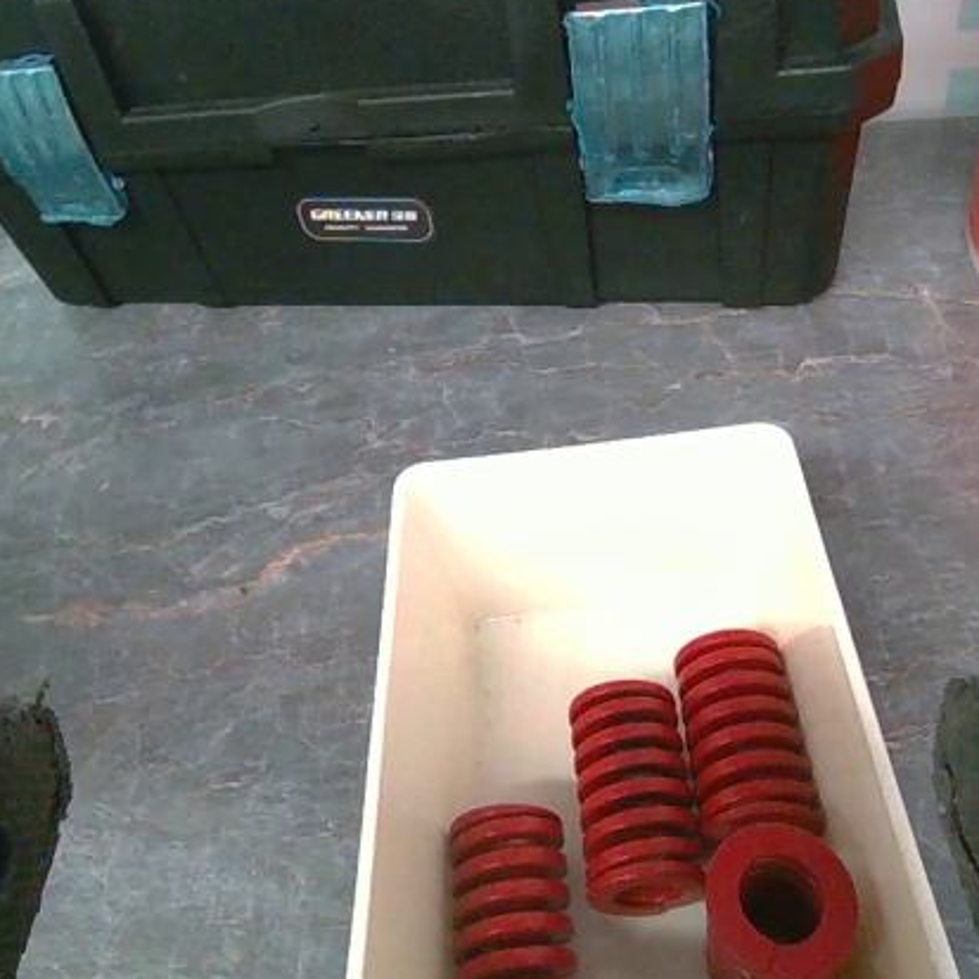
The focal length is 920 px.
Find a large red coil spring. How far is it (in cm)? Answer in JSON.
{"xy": [510, 928], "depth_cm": 20.7}
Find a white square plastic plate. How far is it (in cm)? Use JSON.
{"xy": [548, 572], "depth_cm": 28.5}
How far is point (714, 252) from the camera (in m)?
0.367
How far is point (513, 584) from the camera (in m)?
0.289
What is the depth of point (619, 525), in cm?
27.0
